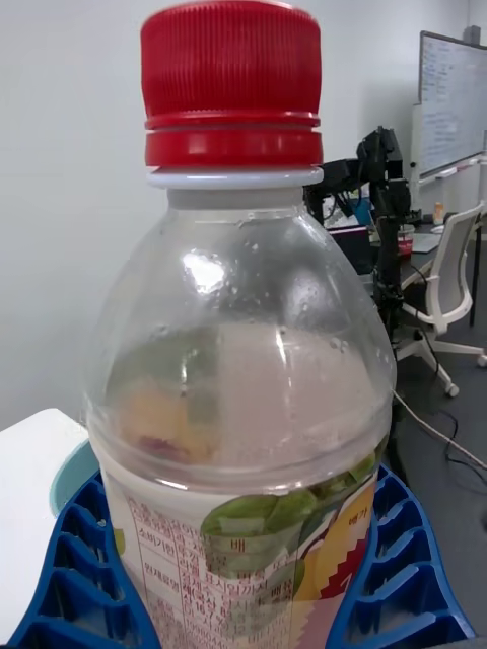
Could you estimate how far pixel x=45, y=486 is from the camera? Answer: About 69 centimeters.
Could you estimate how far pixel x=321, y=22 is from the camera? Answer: About 225 centimeters.
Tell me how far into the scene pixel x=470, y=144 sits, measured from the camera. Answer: About 353 centimeters.
